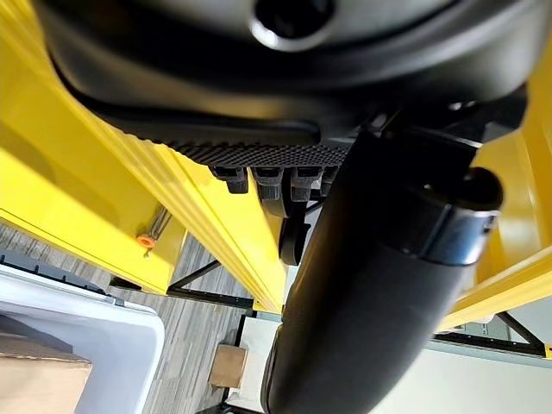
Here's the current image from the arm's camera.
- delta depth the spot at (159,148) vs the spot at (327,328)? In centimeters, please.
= 11.5
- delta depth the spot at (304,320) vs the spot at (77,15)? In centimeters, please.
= 3.0
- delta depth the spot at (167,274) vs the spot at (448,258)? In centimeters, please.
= 78.4
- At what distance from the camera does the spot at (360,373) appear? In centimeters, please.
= 7.1
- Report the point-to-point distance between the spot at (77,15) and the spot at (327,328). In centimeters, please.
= 8.0
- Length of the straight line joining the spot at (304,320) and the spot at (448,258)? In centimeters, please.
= 4.0
